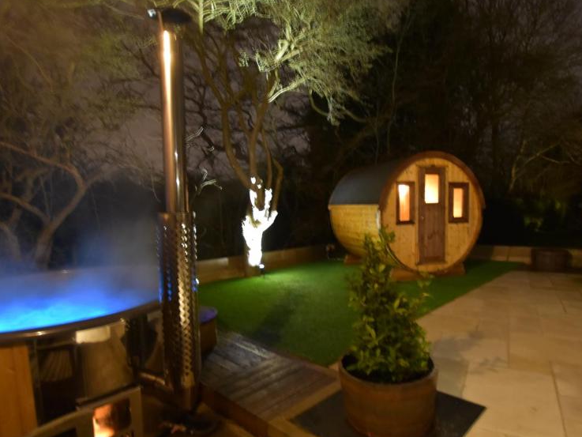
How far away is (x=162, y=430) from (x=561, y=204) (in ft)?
64.5

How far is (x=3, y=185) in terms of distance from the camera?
6.70 meters

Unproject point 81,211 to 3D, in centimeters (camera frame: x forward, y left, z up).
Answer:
(865, 459, 14)

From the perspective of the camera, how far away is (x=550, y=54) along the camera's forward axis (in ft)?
40.6

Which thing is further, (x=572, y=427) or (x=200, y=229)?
(x=200, y=229)

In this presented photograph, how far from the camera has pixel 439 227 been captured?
817 cm

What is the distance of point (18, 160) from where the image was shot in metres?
6.96

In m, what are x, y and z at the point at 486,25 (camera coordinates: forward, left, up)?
(13.48, -7.09, 6.93)

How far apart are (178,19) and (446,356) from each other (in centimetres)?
401

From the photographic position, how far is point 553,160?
1356 centimetres

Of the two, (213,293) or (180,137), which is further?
(213,293)

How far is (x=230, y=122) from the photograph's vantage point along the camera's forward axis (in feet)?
33.7

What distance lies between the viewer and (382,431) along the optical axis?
2.53m

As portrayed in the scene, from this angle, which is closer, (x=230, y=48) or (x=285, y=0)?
(x=285, y=0)

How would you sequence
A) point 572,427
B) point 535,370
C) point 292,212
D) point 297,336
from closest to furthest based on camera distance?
1. point 572,427
2. point 535,370
3. point 297,336
4. point 292,212

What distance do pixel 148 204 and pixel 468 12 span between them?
1317cm

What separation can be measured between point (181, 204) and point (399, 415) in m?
2.16

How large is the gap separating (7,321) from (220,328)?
2.41 meters

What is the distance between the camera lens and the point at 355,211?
27.6ft

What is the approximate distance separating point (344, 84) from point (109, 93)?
5.22 metres

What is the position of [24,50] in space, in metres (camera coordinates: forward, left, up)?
(5.84, 3.85, 2.42)

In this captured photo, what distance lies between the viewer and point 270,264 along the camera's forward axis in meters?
9.88

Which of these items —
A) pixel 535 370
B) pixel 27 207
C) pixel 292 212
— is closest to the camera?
pixel 535 370
